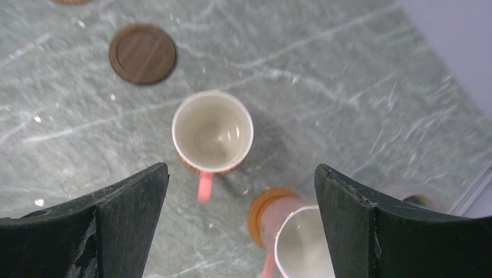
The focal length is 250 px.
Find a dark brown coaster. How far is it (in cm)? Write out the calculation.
Pixel: (142, 48)
Opposite edges: (109, 54), (176, 54)
Apparent size = 176 − 109 = 67 px
True size ≈ 8.9 cm
Depth = focal length × true size / apparent size = 250 × 8.9 / 67 = 33.2 cm
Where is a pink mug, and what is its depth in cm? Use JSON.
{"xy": [212, 123], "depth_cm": 35.5}
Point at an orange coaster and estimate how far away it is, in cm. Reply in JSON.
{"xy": [255, 222], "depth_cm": 35.6}
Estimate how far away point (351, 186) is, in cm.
10.3
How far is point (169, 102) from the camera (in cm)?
35.8
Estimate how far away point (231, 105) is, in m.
0.273
